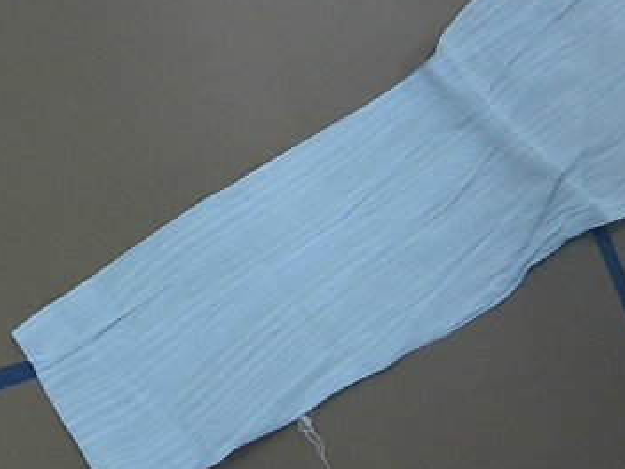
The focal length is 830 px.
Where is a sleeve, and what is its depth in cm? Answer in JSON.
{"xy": [560, 107], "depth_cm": 49.4}
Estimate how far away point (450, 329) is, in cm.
45.0
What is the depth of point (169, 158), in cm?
44.8
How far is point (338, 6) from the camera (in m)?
0.488
